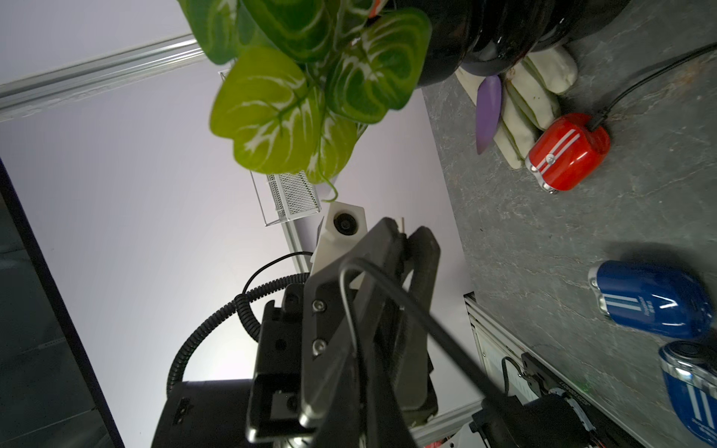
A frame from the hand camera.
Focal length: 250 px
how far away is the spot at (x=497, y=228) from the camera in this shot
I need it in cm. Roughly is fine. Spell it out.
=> Forty-three centimetres
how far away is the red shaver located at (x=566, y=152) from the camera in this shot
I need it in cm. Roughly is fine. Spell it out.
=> Twenty-three centimetres
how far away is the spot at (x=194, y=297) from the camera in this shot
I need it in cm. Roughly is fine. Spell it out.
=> Sixty-one centimetres
